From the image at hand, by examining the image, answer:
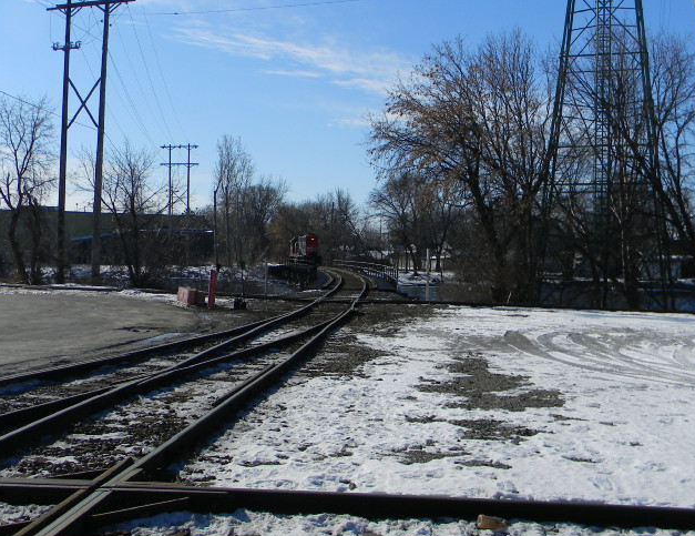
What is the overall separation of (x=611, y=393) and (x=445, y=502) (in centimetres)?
558

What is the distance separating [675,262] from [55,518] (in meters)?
37.6

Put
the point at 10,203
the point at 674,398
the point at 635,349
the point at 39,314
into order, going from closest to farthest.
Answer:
1. the point at 674,398
2. the point at 635,349
3. the point at 39,314
4. the point at 10,203

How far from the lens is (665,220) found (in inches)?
1366

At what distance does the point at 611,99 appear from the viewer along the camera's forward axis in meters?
33.3

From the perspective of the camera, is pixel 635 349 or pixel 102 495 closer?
pixel 102 495

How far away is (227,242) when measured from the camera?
68.3 metres

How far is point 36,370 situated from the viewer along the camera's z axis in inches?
426

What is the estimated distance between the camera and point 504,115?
3682cm

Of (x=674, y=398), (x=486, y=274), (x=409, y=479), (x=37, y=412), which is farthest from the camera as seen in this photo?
(x=486, y=274)

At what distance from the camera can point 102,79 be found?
35.8 metres

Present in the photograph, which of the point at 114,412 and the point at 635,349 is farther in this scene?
the point at 635,349

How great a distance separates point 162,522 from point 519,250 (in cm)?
3354

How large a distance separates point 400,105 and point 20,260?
2485cm

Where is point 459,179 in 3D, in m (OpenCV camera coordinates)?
(5.51, -4.37, 36.65)

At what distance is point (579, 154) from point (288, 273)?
78.1 ft

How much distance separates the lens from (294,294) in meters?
32.7

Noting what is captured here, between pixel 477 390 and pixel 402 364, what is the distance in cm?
238

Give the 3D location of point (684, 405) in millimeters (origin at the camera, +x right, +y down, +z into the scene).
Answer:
(3973, 1628, 8850)

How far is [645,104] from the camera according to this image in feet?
103

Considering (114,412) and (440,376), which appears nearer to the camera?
(114,412)

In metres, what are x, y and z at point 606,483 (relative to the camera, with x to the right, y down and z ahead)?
(1.97, 1.64, 5.66)

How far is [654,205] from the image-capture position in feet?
119
